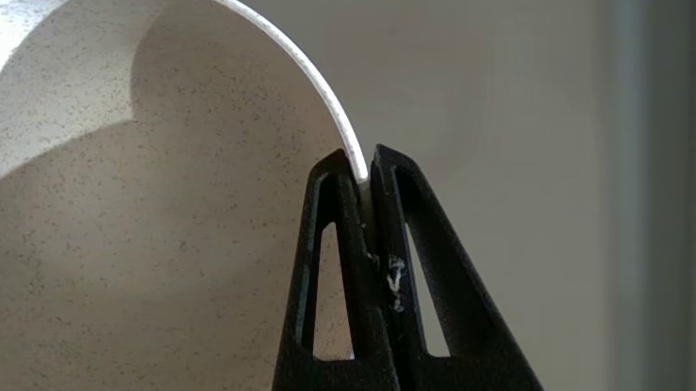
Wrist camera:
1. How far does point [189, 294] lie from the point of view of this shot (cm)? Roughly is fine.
Roughly 17 cm.
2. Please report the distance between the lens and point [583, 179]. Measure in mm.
Somewhere near 248 mm.
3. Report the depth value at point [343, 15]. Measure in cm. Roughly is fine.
Somewhere near 26 cm.
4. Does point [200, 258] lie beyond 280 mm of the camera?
no
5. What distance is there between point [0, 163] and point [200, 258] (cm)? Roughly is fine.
About 6 cm, straight-line.
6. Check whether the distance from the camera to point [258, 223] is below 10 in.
yes
